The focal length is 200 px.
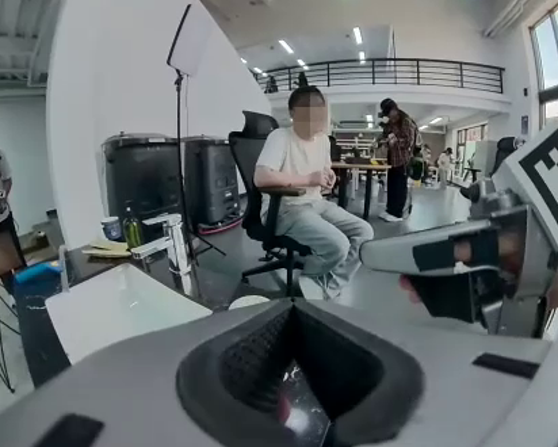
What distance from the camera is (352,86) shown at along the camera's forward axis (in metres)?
4.554

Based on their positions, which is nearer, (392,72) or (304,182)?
(304,182)

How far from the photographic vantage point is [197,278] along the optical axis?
0.558 meters

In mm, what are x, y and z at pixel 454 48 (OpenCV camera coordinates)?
(4762, -4615, 3179)

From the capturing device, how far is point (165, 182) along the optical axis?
146.4cm

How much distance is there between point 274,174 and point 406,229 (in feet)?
6.749

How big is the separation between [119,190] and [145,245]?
1120mm

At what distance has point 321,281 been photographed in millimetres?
1149

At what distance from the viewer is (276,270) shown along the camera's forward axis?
155.5 cm

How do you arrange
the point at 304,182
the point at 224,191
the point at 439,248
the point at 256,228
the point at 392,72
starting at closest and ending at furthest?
the point at 439,248
the point at 304,182
the point at 256,228
the point at 224,191
the point at 392,72

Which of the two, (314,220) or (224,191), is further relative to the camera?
(224,191)

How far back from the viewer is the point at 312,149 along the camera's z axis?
1.055 metres

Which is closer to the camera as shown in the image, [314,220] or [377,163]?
[314,220]

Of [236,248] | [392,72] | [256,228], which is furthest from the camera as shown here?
[392,72]

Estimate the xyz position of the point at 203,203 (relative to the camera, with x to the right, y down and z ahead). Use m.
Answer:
(-0.782, -0.195, 2.049)

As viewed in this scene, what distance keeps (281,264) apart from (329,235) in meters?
0.526

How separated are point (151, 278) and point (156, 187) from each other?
1105 mm

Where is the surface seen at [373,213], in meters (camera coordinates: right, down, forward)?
(1.417, -0.135, 2.895)

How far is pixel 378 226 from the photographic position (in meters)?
2.392

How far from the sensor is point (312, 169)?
1075 millimetres

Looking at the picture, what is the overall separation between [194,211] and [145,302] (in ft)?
5.730

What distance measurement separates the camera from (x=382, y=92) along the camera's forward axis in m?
4.349

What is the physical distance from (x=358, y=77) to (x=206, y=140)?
517.6cm
